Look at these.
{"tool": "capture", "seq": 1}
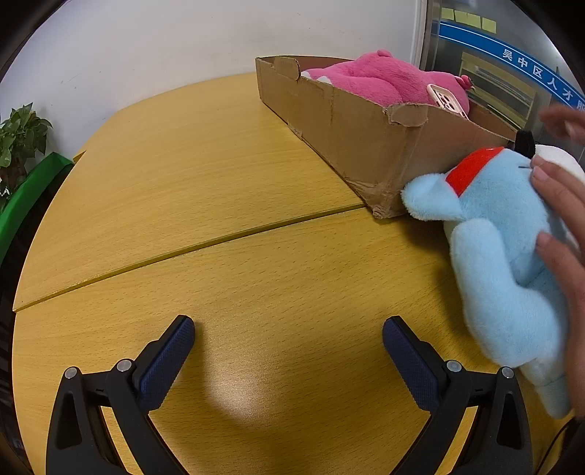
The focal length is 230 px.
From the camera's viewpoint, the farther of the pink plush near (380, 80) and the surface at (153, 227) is the pink plush near (380, 80).
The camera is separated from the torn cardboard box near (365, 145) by 0.13 m.
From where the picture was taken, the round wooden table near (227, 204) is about 0.17 m away.
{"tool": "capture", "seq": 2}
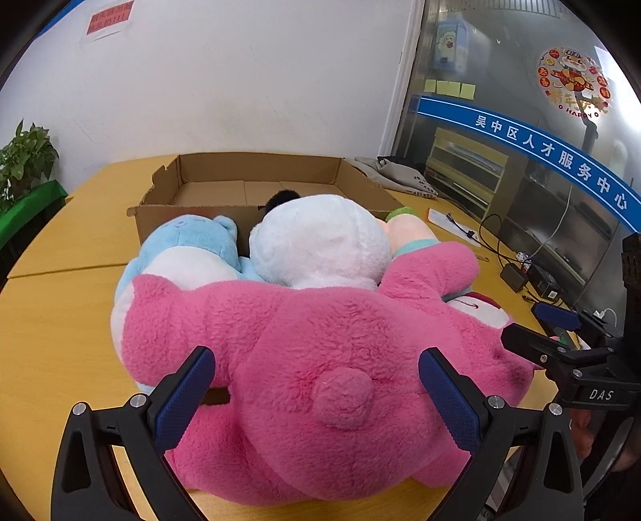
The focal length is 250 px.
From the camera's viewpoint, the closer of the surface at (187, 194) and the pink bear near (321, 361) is the pink bear near (321, 361).
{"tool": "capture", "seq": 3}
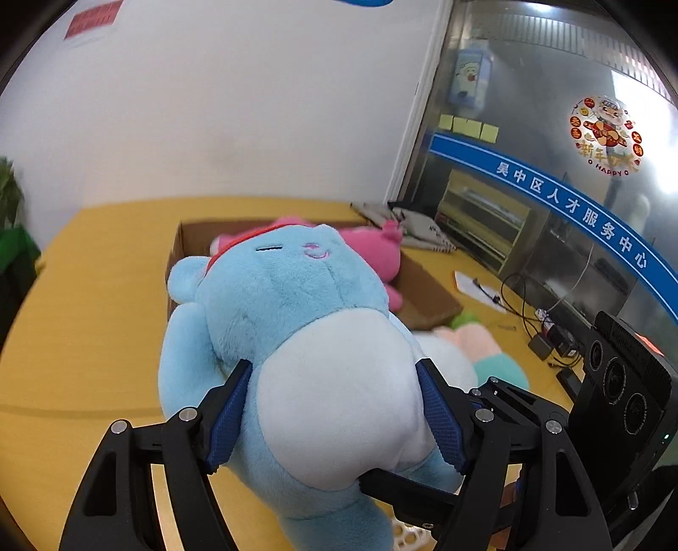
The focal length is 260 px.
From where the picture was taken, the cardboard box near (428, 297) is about 0.46 m away.
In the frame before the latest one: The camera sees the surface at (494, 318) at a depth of 0.16 m.
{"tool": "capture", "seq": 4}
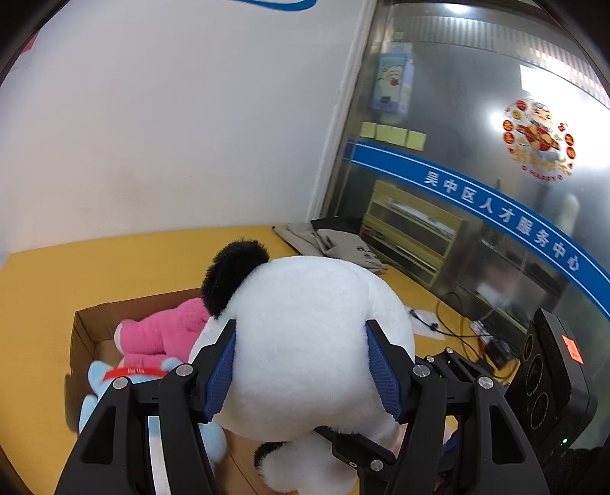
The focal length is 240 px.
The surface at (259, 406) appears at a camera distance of 0.09 m.
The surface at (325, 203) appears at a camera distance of 0.96 m.
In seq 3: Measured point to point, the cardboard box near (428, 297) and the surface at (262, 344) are 0.40 m apart.
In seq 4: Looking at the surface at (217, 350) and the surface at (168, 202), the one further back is the surface at (168, 202).
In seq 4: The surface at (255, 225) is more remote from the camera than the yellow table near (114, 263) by 0.39 m.
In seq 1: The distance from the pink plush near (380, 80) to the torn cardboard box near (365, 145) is 0.20 m.
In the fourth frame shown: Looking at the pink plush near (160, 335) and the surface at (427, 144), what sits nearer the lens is the pink plush near (160, 335).
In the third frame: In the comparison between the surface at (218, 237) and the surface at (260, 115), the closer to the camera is the surface at (218, 237).
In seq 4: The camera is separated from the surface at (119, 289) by 0.38 m.
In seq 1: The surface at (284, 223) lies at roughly 0.16 m from the camera.
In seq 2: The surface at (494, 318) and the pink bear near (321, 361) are 0.16 m apart.
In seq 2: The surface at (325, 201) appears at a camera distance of 0.24 m.
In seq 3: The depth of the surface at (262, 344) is 0.11 m.
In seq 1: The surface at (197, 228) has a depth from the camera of 0.15 m.
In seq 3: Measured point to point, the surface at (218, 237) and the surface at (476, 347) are 0.44 m apart.
